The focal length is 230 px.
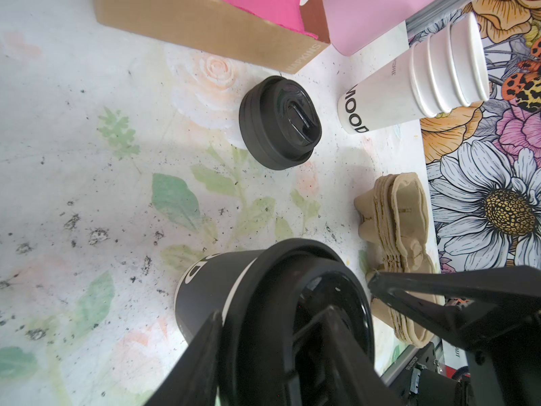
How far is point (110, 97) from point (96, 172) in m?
0.053

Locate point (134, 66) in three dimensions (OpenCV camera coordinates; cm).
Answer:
(-10.5, -9.9, 17.6)

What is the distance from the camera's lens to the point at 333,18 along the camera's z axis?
1.085ft

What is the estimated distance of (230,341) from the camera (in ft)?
0.272

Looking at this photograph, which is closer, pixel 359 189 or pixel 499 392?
pixel 499 392

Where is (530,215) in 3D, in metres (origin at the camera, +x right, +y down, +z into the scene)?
(0.579, 0.025, 0.497)

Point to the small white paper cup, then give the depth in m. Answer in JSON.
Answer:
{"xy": [384, 91], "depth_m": 0.282}

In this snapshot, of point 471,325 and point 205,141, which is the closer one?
point 471,325

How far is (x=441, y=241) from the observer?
2.062ft

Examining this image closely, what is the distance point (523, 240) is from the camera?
1.663 ft

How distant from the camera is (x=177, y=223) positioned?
0.607 ft

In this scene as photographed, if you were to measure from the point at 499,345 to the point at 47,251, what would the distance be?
27.0 centimetres

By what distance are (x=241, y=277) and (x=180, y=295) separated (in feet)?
0.295

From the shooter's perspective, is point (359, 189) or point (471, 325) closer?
point (471, 325)

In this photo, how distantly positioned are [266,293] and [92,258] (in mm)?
128

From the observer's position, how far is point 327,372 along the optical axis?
0.089 m

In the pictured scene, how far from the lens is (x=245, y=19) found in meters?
0.184

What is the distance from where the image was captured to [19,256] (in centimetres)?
13.1
